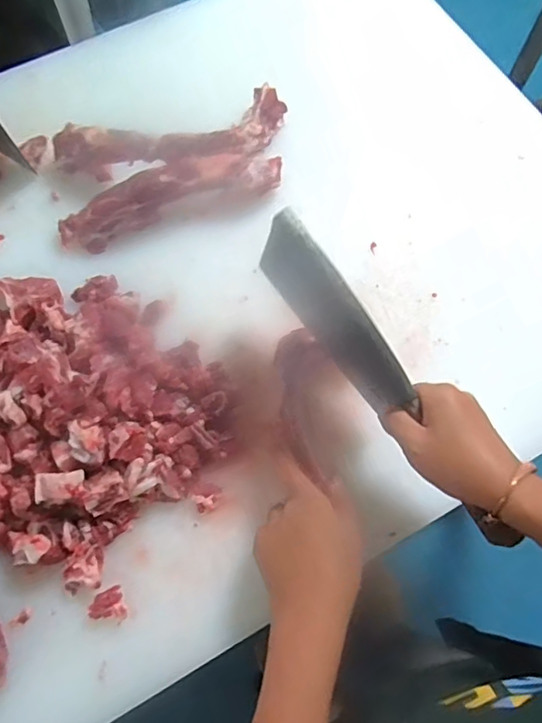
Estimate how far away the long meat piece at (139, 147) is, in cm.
68.3
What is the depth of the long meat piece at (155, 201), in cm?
66.8
